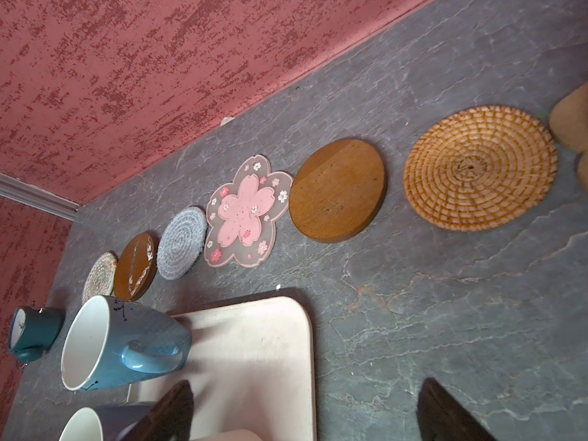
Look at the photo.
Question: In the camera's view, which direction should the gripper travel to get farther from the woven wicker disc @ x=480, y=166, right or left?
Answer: left

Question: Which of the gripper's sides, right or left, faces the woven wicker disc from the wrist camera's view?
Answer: right

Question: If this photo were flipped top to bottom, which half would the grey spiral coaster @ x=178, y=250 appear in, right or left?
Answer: left

